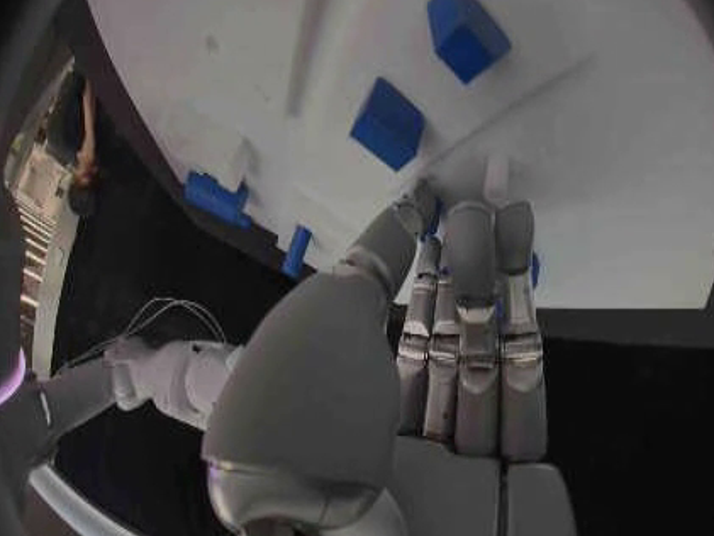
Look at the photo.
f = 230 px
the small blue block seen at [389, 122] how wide 2.0 cm
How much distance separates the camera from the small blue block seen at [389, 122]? 6.5 cm
